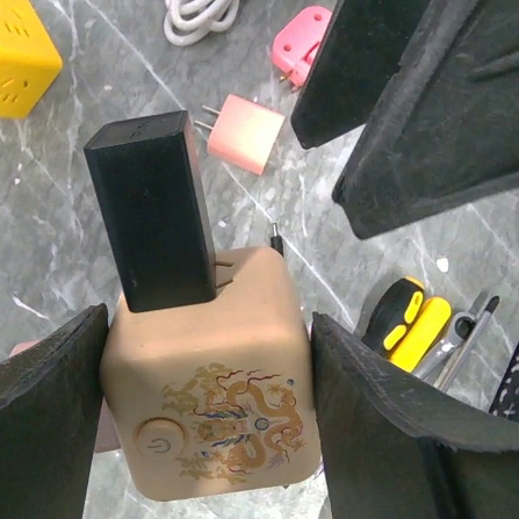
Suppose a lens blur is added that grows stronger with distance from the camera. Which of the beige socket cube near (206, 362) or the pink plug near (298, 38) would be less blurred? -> The beige socket cube.
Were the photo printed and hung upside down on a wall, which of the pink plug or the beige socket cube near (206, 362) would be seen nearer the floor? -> The pink plug.
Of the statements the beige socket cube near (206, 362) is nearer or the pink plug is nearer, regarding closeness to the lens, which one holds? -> The beige socket cube is nearer.
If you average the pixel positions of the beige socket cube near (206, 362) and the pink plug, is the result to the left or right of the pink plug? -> Left.
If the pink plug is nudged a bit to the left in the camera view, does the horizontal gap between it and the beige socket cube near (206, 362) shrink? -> Yes.
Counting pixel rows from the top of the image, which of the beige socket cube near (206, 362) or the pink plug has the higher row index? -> The beige socket cube.
